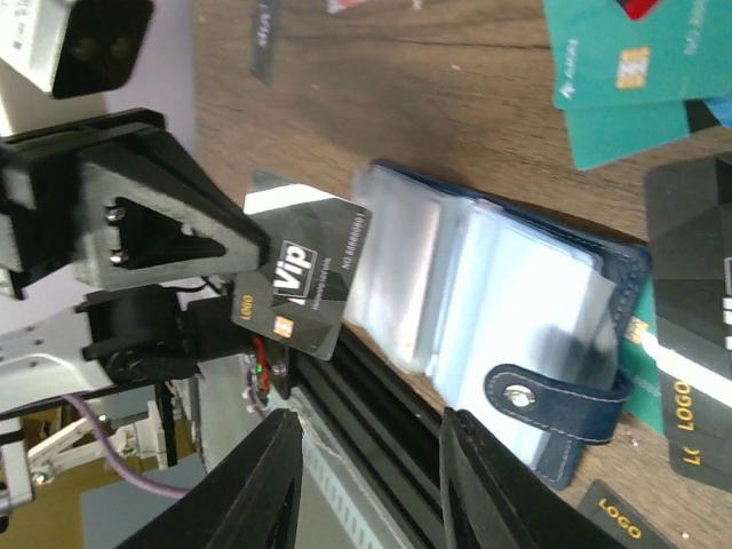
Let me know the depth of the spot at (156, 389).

approximately 131.7 cm

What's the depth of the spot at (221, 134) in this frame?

approximately 50.0 cm

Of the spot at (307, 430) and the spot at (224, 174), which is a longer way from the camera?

the spot at (224, 174)

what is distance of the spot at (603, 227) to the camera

approximately 15.1 cm

